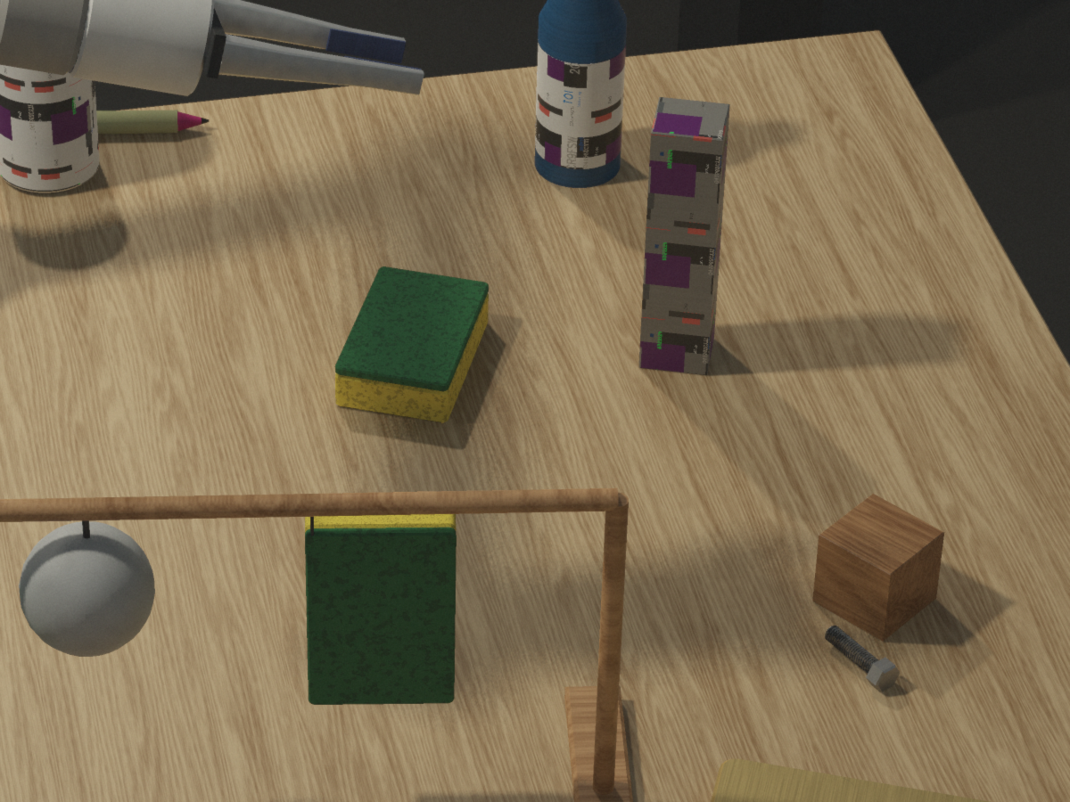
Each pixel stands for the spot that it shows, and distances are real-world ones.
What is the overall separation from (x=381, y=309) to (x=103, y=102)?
1.789 m

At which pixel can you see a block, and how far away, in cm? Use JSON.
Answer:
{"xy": [877, 567], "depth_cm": 195.5}

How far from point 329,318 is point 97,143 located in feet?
0.726

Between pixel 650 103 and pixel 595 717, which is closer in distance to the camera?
pixel 595 717

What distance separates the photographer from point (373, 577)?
1.768m

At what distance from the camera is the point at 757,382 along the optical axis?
85.18 inches

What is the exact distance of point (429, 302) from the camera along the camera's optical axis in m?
2.169

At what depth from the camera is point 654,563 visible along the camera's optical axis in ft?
6.657

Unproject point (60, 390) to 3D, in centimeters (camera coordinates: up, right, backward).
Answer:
(0.6, -28.5, -214.1)

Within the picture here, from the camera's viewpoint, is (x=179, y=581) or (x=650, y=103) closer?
(x=179, y=581)

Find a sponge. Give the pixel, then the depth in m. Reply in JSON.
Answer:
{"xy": [412, 344], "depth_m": 2.135}

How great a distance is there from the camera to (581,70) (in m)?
2.266

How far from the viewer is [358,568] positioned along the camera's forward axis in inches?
69.43

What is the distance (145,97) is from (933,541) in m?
2.072

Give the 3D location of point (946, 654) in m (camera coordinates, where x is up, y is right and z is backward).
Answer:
(-0.140, 0.228, -1.974)

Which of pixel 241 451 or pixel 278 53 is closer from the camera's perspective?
pixel 278 53

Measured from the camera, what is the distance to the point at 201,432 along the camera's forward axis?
211.3cm

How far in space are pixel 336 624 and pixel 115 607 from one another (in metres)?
0.117

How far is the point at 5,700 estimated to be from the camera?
1.927 m
